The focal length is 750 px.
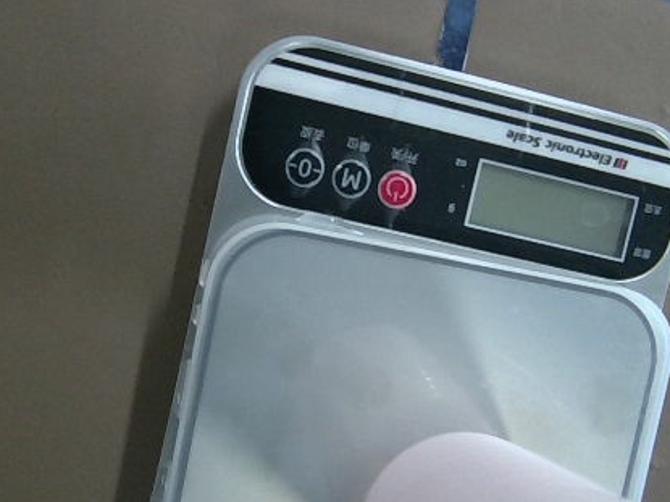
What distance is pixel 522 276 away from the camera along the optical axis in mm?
225

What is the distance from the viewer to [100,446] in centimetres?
24.3

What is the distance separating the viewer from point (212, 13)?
0.238m

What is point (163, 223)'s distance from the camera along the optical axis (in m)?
0.241

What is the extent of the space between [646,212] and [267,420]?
0.451 feet

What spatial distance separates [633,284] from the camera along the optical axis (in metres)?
0.246

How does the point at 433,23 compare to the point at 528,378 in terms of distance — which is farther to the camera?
the point at 433,23

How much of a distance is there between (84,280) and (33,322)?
0.82 inches

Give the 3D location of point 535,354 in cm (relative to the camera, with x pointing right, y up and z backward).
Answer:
(6.0, -3.1, -22.7)

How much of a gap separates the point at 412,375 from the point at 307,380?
31mm

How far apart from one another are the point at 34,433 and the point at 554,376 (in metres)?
0.165

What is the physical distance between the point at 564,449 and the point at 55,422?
0.161 meters

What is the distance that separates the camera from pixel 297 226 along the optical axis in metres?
0.214

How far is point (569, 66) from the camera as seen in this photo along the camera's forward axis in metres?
0.257

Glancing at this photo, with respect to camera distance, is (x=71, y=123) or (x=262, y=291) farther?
(x=71, y=123)

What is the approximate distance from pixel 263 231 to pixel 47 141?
0.257ft

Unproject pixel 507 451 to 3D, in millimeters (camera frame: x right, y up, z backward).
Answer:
(51, -59, -222)

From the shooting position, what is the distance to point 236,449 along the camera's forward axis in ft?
0.712

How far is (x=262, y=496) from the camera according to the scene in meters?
0.219

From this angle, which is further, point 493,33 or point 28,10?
point 493,33

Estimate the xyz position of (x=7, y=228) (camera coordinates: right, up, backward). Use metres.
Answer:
(-0.103, 0.007, -0.234)
